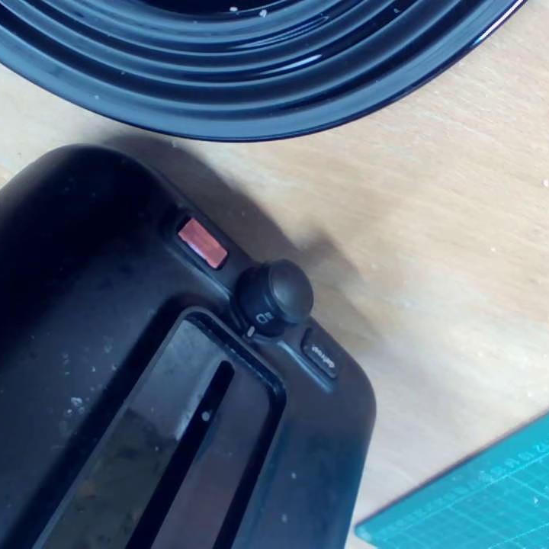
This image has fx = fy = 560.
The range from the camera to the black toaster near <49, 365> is 21.4 cm.
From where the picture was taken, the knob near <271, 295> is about 27.9 cm away.
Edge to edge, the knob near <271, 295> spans 3.8 cm.
